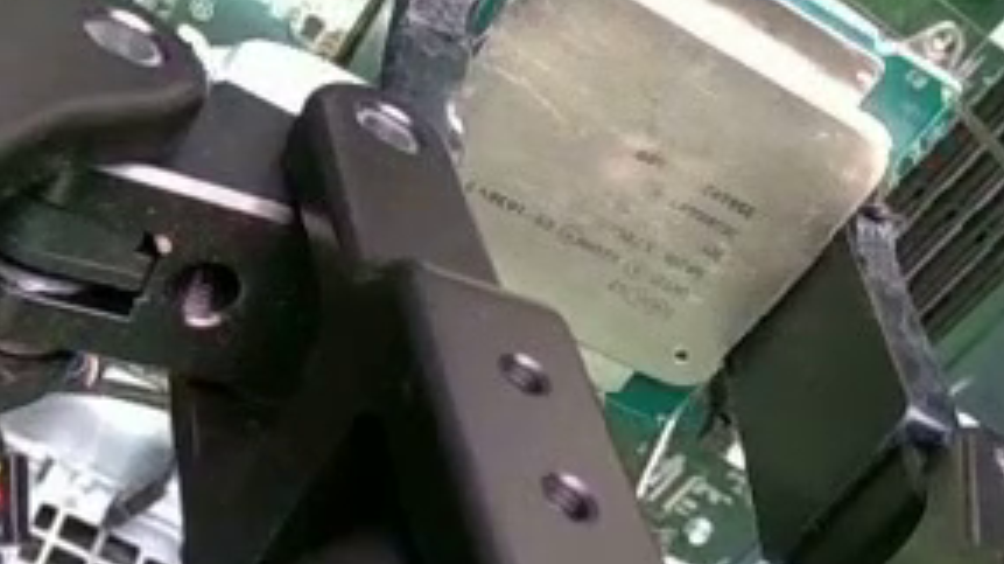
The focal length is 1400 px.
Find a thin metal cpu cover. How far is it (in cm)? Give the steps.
Pixel: (669, 138)
Edges: (485, 49), (815, 255)
Apparent size = √((815 − 485)² + (255 − 49)²) = 389 px
Physical size ≈ 4.2 cm
Depth = focal length × physical size ÷ apparent size = 1400 × 4.2 ÷ 389 = 15.1 cm
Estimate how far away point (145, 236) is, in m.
0.104
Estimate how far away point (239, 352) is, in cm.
11.0
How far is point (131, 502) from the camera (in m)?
0.407
